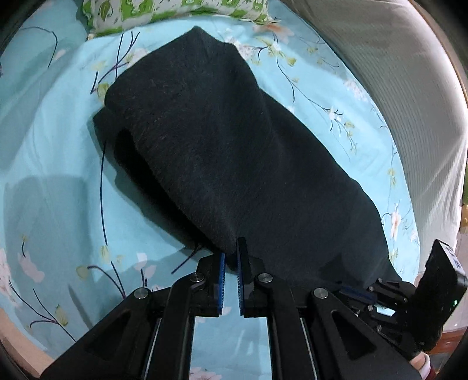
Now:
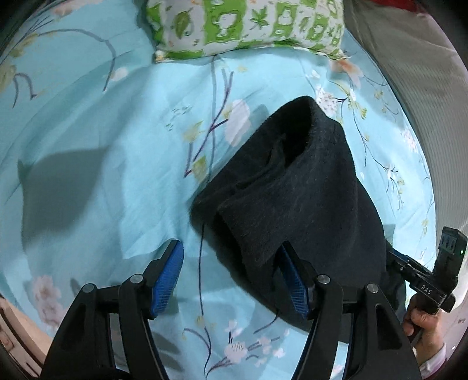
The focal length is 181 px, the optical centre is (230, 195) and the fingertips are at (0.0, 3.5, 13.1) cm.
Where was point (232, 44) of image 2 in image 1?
[146, 17]
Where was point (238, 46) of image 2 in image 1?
[152, 18]
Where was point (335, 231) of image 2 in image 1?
[246, 139]
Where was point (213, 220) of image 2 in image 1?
[116, 137]
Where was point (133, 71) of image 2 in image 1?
[69, 50]
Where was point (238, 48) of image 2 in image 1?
[154, 20]
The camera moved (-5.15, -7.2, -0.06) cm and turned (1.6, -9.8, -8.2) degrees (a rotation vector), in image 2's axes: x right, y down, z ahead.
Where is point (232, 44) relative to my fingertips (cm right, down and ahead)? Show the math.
Match in image 1: (146, 17)
Lens distortion: too large to triangulate
Estimated depth ~ 14.1 cm
Right of the camera ~ 0.3 cm
Down from the camera ~ -16.1 cm
Offset = (right, down, depth) - fingertips = (0.3, -16.1, 14.1) - (0.0, 3.5, 13.1) = (0.3, -19.6, 1.0) cm
If I closed now, would that point be between the fingertips? no
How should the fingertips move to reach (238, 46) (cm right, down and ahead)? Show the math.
Match in image 1: (152, 18)
Lens distortion: too large to triangulate
Estimated depth ~ 14.9 cm
Right of the camera ~ 0.9 cm
Down from the camera ~ -16.6 cm
Offset = (right, down, depth) - fingertips = (0.9, -16.6, 14.9) - (0.0, 3.5, 13.1) = (0.9, -20.1, 1.8) cm
If I closed now, would that point be between the fingertips? no
